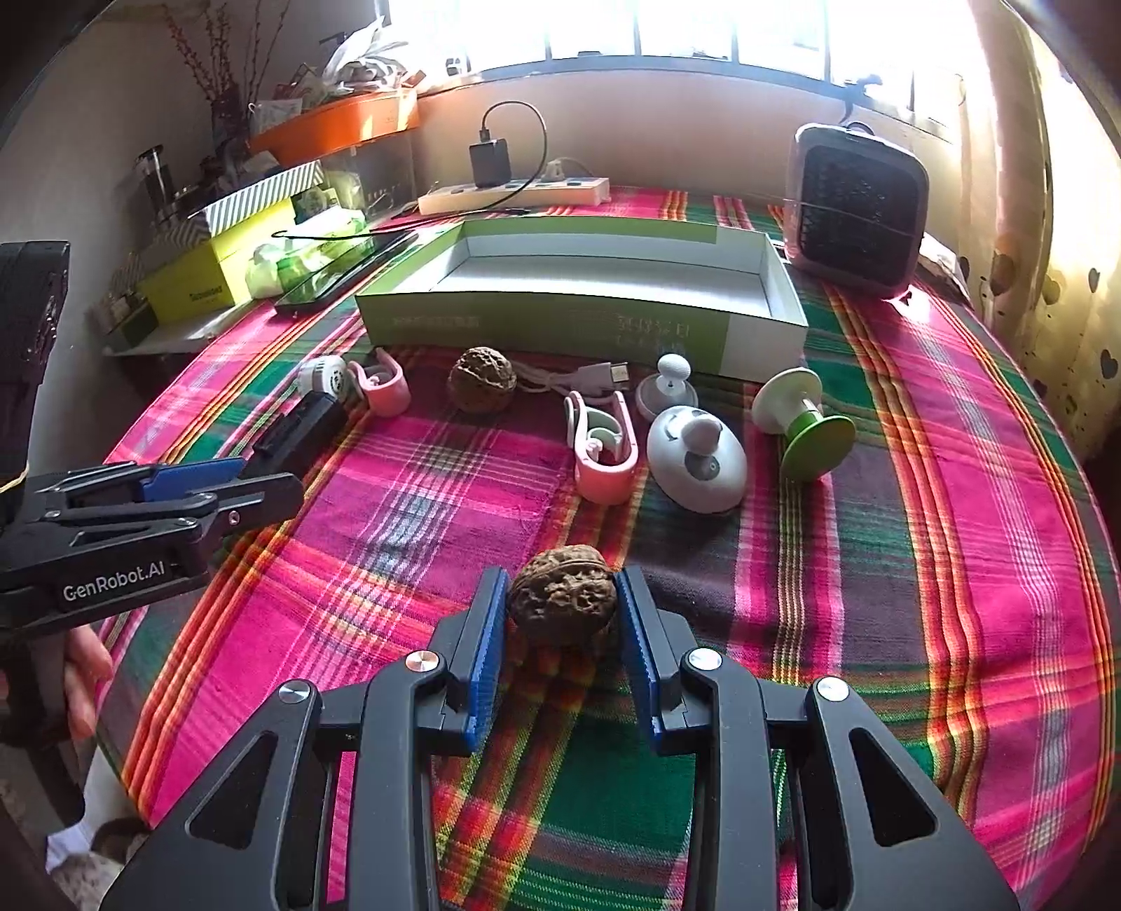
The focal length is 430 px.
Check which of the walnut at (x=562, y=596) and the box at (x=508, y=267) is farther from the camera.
box
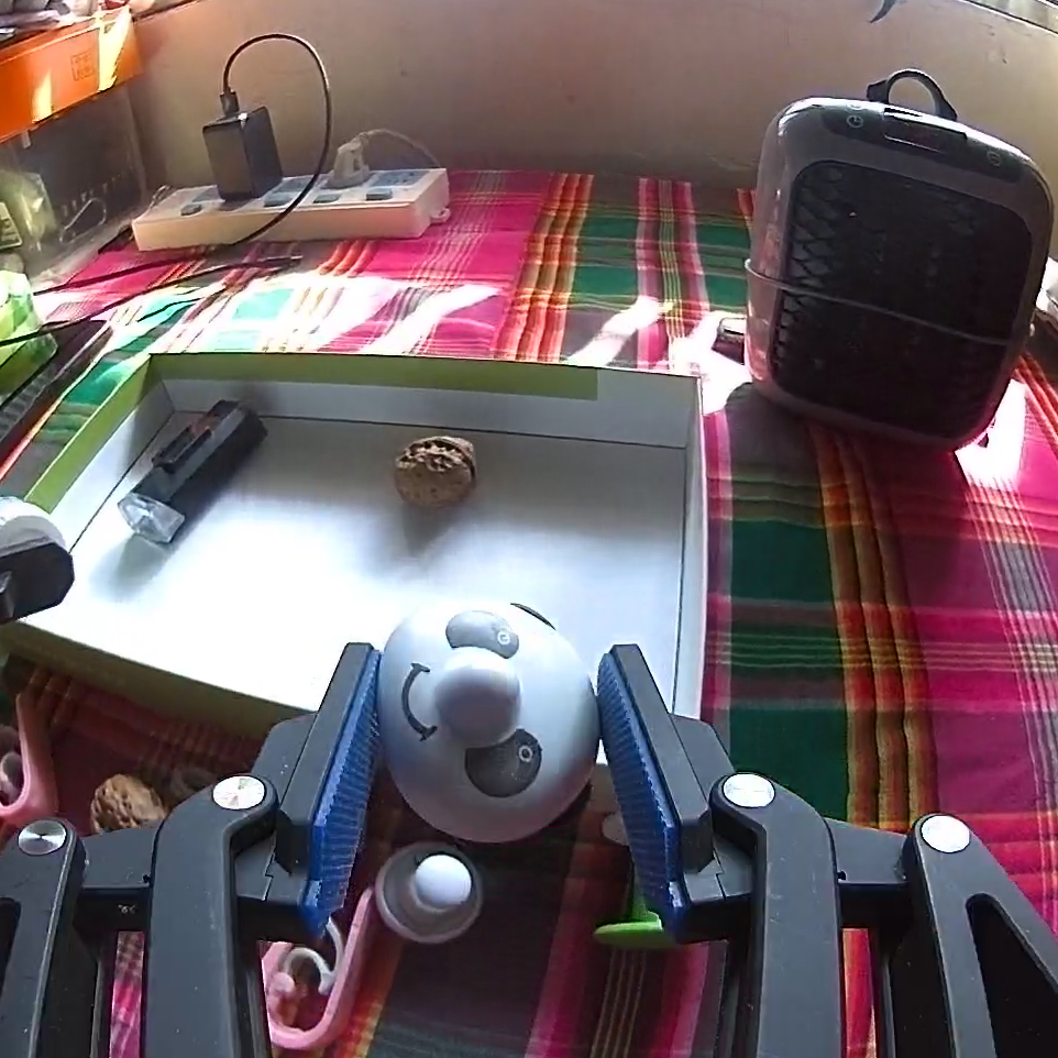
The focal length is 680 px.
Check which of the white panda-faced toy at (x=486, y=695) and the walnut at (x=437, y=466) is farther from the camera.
walnut
